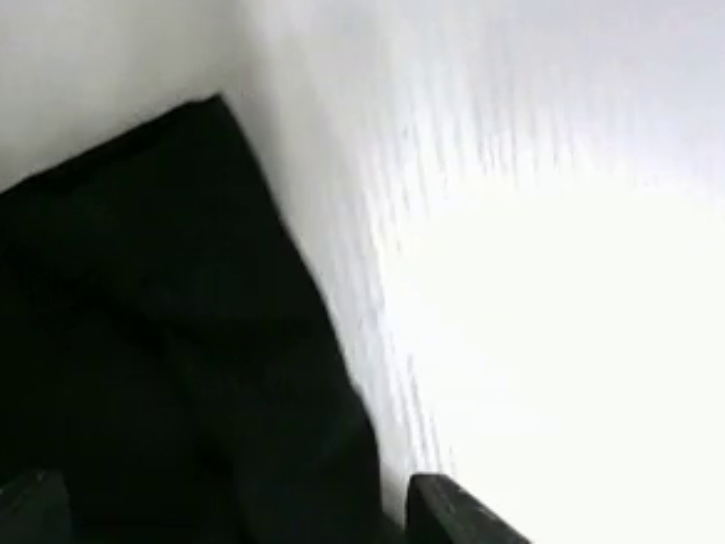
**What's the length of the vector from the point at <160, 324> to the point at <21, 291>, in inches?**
About 1.1 inches

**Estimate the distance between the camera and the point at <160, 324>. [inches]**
About 7.8 inches

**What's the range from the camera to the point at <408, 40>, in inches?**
About 7.5 inches

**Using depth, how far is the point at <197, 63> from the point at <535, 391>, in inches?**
About 3.9 inches

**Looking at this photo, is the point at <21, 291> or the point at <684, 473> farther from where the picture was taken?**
The point at <684, 473>

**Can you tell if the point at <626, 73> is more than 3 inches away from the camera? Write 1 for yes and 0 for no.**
1

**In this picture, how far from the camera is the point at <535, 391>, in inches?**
About 8.4 inches

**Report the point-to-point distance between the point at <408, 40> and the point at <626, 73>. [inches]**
About 1.7 inches

